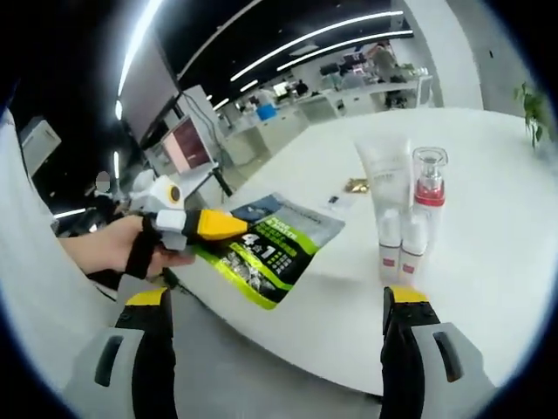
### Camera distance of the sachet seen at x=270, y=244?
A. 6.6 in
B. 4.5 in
A

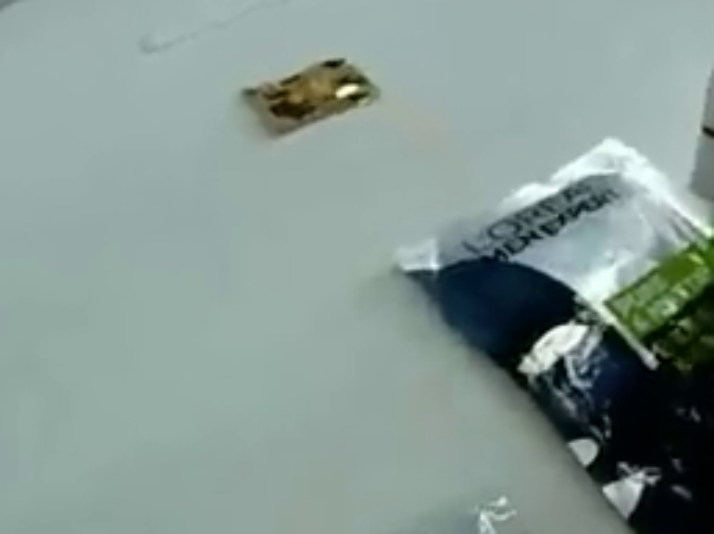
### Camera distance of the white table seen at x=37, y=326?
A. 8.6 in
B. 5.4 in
A

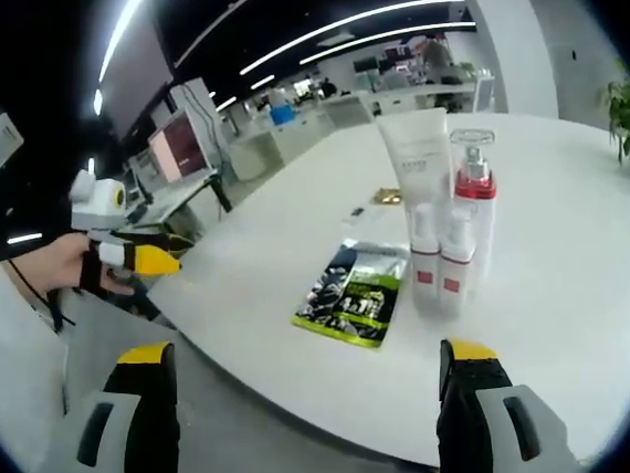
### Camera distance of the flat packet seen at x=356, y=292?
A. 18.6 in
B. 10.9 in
B

